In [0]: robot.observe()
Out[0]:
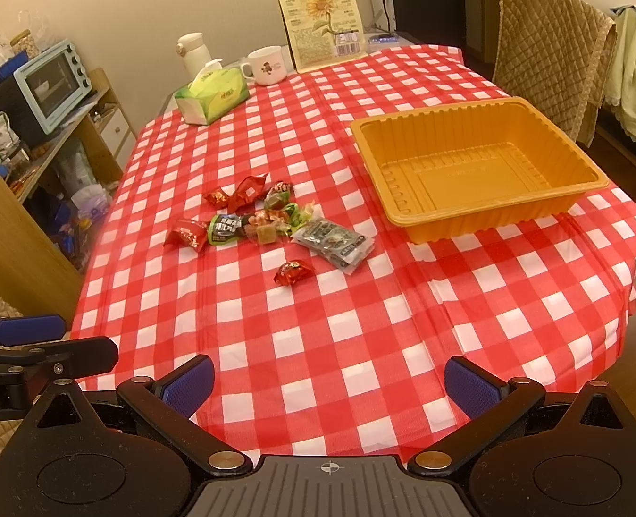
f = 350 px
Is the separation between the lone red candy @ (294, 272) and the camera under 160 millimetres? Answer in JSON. {"answer": false}
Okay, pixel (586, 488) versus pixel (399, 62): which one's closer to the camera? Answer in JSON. {"answer": "pixel (586, 488)"}
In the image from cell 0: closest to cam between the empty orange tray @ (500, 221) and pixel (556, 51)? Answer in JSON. {"answer": "empty orange tray @ (500, 221)"}
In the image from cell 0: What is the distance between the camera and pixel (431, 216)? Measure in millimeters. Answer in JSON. {"answer_mm": 311}
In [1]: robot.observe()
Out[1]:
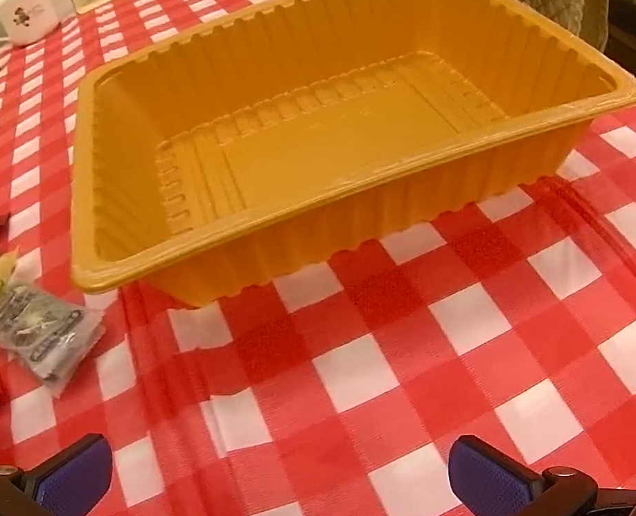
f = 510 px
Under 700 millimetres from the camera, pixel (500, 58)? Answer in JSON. {"answer": true}
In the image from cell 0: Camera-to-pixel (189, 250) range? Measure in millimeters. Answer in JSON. {"answer_mm": 449}
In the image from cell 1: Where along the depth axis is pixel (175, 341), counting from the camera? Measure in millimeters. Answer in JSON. {"answer_mm": 234}
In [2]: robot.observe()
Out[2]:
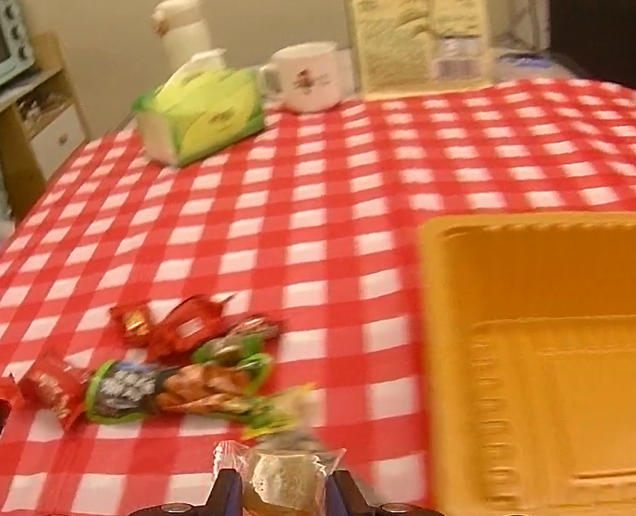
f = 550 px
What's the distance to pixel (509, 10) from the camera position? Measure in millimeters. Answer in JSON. {"answer_mm": 1313}
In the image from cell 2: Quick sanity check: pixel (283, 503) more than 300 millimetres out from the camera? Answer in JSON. {"answer": false}
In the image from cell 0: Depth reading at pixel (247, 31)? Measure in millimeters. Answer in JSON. {"answer_mm": 1275}
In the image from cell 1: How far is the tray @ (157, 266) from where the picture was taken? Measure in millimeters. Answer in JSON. {"answer_mm": 185}
